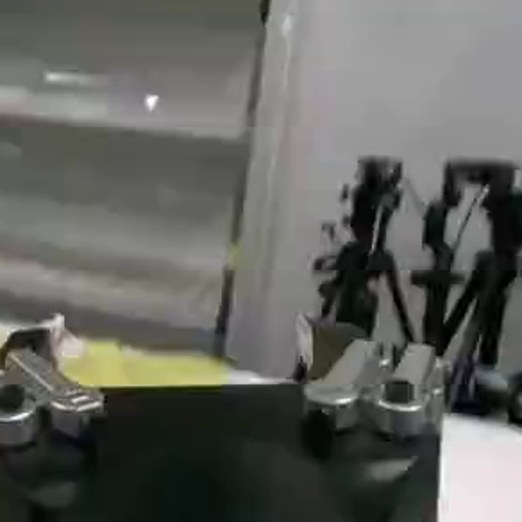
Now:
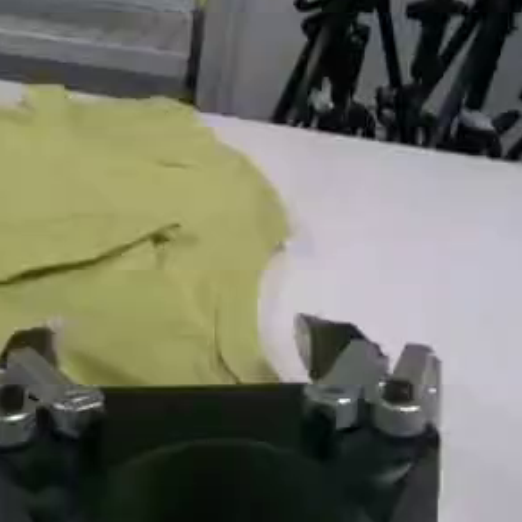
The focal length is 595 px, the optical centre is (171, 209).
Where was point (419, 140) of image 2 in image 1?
hidden
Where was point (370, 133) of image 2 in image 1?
hidden
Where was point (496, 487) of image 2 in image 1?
out of view
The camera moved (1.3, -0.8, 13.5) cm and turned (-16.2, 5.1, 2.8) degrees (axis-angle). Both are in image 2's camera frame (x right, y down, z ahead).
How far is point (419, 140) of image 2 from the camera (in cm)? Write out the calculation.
Match in image 1: hidden, so can't triangulate
Depth ≈ 111.7 cm
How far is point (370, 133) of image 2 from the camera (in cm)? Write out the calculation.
Match in image 1: hidden, so can't triangulate
Depth ≈ 111.5 cm
